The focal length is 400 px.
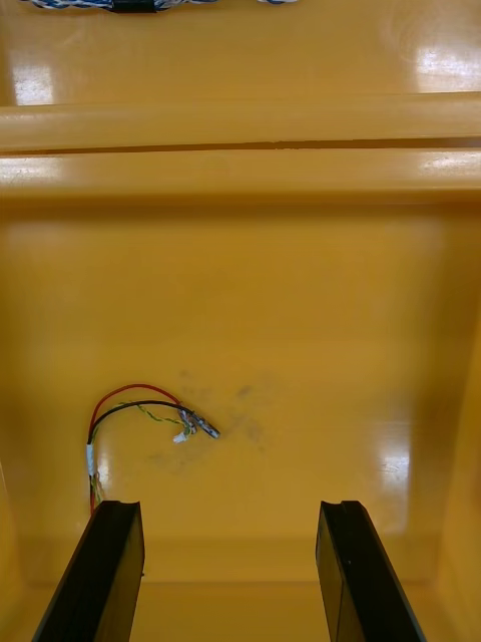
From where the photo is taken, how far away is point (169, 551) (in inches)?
10.94

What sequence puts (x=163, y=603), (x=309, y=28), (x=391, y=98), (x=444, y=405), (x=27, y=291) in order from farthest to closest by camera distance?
(x=163, y=603) → (x=444, y=405) → (x=27, y=291) → (x=309, y=28) → (x=391, y=98)

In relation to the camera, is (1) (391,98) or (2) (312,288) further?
(2) (312,288)

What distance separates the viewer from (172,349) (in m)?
0.236

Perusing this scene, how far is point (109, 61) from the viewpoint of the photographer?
0.193 m

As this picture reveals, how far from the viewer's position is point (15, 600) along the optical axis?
27.4cm

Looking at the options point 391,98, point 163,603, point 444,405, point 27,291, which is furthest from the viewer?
point 163,603

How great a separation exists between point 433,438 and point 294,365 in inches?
4.18

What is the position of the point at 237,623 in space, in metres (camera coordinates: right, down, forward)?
(0.004, 0.205, 0.265)

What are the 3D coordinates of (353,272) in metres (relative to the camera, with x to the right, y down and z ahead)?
(0.069, -0.027, 0.224)

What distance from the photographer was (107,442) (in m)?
0.253

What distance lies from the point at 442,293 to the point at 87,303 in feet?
0.672

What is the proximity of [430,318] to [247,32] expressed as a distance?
181 mm

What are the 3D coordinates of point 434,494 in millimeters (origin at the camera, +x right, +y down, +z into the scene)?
(137, 117, 265)

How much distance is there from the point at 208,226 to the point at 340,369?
115 mm

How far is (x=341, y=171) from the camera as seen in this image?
0.148m

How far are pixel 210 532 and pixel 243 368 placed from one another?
125 millimetres

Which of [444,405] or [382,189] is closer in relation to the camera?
[382,189]

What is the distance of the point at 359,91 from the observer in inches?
7.75

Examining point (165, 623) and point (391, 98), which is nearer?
point (391, 98)

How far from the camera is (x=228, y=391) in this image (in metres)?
0.244

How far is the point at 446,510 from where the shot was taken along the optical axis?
0.267m

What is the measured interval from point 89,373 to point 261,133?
0.555 feet
